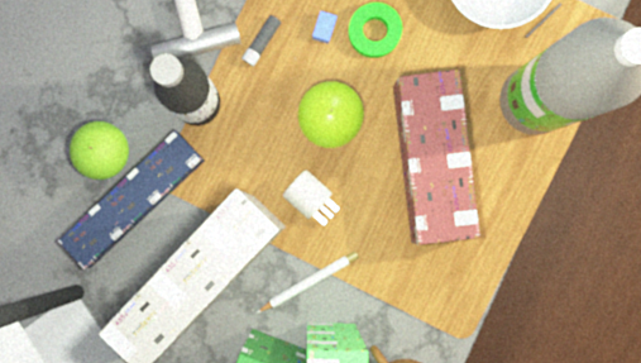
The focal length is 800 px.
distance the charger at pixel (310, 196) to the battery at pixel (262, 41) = 20.5cm
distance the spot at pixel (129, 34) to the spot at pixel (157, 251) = 28.1cm
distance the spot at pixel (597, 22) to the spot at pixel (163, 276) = 47.3cm
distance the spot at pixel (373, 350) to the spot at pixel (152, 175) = 34.0cm
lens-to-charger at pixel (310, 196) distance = 97.0cm
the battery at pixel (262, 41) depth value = 100.3cm
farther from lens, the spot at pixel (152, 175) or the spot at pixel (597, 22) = The spot at pixel (152, 175)
